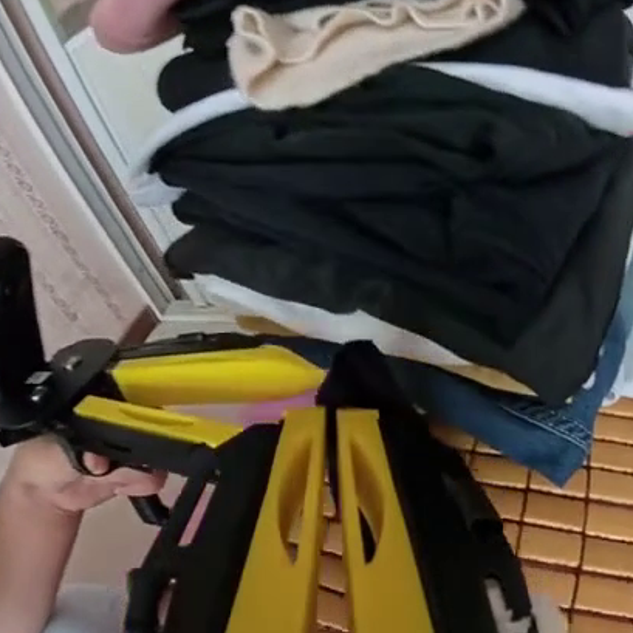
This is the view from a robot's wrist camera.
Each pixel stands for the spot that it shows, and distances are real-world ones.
A straight line from the spot at (367,144) to the spot at (225,116) would be 129 mm long.
Out of the spot at (469,409) and the spot at (367,144), the one further from the camera is the spot at (469,409).
The spot at (497,101) lies at roughly 199 mm from the camera.
